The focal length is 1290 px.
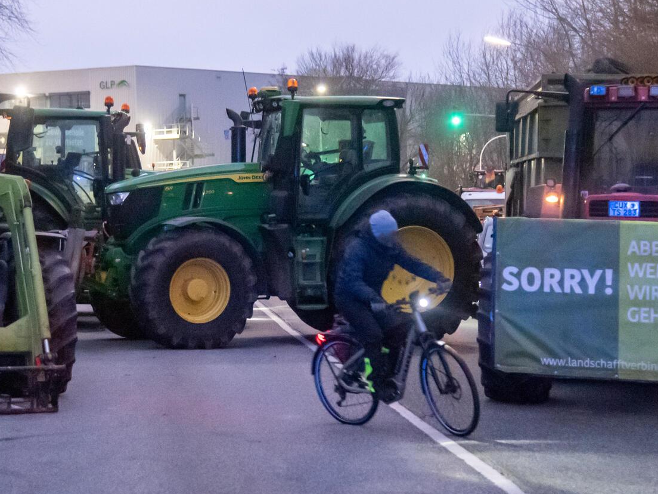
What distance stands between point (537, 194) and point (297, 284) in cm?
397

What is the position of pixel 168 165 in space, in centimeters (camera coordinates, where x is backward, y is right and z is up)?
(-4842, -604, 307)

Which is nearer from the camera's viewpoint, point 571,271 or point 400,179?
point 571,271

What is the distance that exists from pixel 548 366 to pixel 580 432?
89 centimetres

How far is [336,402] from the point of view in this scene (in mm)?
10588

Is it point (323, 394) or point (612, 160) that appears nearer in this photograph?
point (323, 394)

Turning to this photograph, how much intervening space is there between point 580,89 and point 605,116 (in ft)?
1.35

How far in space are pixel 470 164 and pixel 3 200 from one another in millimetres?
47087

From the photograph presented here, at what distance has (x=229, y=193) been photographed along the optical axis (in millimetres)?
16459

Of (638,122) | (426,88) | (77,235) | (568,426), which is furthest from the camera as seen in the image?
(426,88)

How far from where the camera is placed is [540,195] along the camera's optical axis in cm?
1265

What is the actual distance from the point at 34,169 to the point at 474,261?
6662mm

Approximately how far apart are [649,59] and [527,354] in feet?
56.4

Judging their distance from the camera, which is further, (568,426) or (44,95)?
(44,95)

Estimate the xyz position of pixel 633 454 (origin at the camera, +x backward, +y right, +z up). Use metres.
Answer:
(-9.10, 2.13, -1.45)

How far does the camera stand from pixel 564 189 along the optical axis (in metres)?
12.5

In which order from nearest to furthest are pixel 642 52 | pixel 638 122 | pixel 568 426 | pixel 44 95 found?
pixel 568 426 < pixel 638 122 < pixel 44 95 < pixel 642 52

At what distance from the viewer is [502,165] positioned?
5462cm

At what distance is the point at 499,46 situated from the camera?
4735 centimetres

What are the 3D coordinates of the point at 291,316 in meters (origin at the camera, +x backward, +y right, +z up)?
(-21.50, -0.62, -1.16)

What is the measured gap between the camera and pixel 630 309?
10785 mm

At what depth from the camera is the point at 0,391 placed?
11766 millimetres

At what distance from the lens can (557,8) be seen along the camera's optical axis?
3479cm
